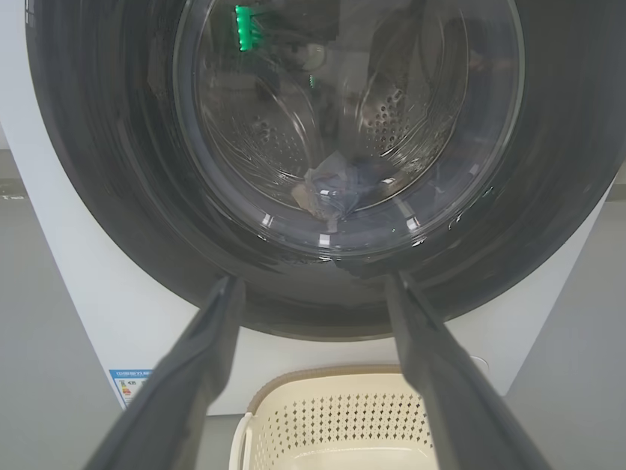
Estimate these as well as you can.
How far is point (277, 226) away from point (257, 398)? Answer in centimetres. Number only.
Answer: 22.2
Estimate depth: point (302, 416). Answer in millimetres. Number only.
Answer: 509
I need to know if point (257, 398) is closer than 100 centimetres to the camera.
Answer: yes
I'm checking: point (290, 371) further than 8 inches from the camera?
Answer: yes
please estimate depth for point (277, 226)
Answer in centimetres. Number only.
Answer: 41.0
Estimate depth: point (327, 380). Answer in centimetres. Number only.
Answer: 48.9
